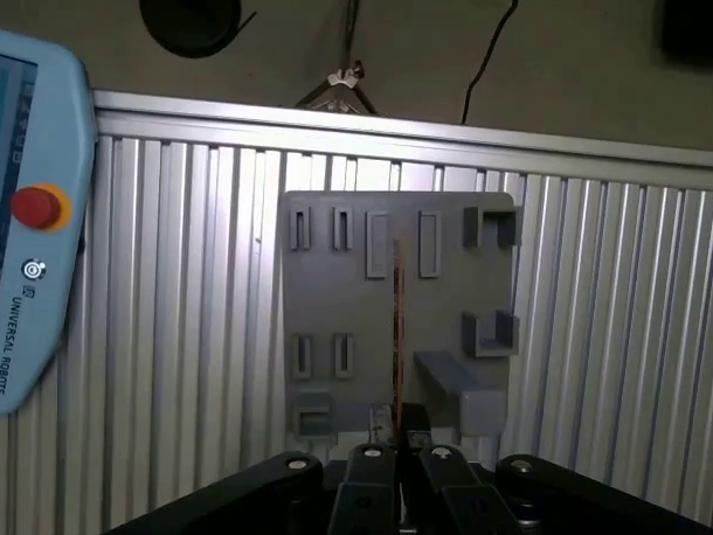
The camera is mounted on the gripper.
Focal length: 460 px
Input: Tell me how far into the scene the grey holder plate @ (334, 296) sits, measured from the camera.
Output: ~40.3 cm
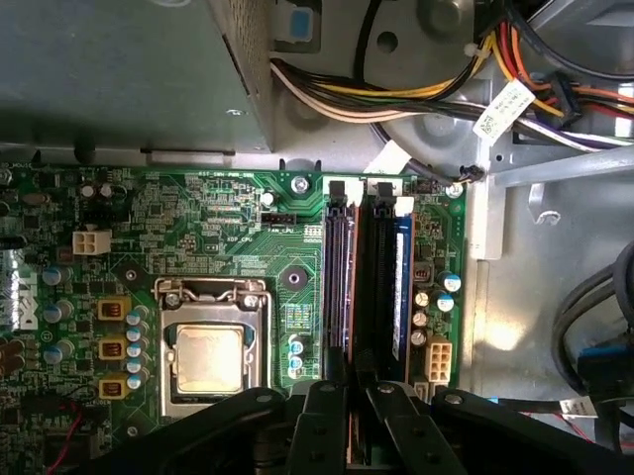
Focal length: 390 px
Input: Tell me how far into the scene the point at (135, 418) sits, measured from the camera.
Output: ~18.4 cm
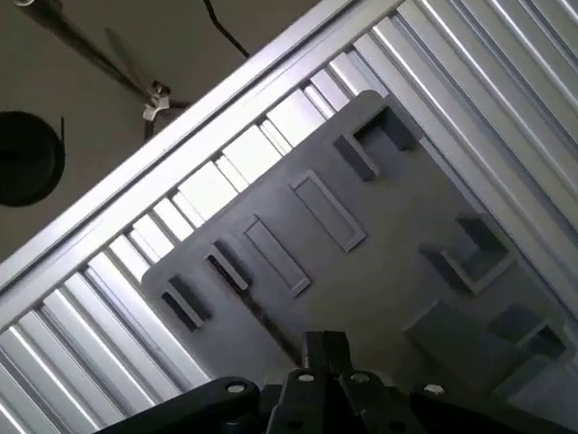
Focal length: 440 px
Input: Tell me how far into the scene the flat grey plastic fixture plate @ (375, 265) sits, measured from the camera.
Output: ~29.3 cm
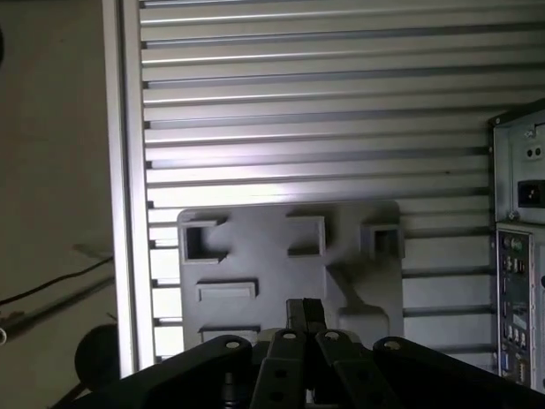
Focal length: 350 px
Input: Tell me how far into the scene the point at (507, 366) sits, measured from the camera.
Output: ~32.0 cm
